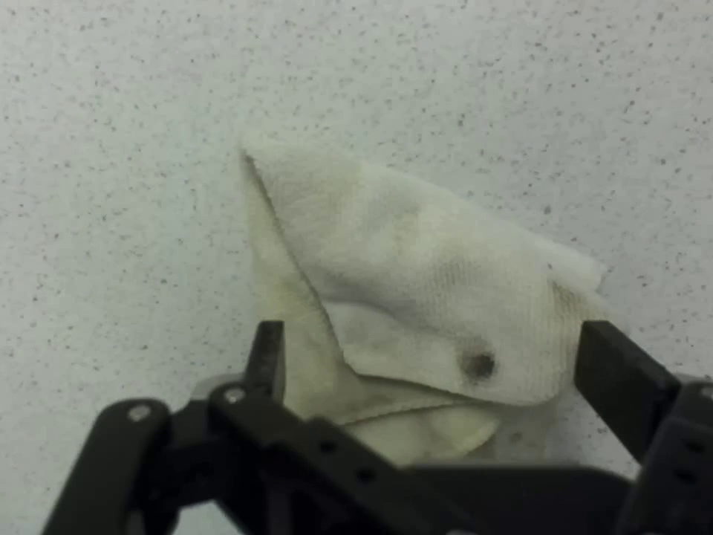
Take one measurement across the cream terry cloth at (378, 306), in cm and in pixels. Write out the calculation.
Physical span ~ 13.0 cm
Opposite edges: (251, 246), (559, 391)
Span in the image = sqrt((559 - 251)**2 + (391 - 246)**2) = 340 px
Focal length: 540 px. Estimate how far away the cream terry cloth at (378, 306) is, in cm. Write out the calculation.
Distance = focal length * physical span / span in the image = 540 * 13.0 / 340 = 20.6 cm
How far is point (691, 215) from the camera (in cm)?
21.2
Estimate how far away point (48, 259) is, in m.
0.248
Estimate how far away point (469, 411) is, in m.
0.227
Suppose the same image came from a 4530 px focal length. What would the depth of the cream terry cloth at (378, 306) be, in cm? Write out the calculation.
Distance = focal length * physical span / span in the image = 4530 * 13.0 / 340 = 173.2 cm
